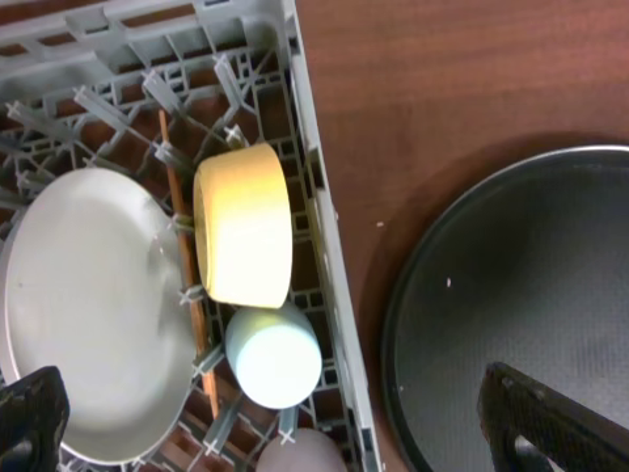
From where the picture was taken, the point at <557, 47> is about 40.0 cm away.
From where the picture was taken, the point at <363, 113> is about 39.3 cm away.
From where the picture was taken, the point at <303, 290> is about 37.5 cm away.
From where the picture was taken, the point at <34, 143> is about 37.3 cm away.
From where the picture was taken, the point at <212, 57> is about 34.1 cm away.
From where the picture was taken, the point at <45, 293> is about 23.6 cm away.
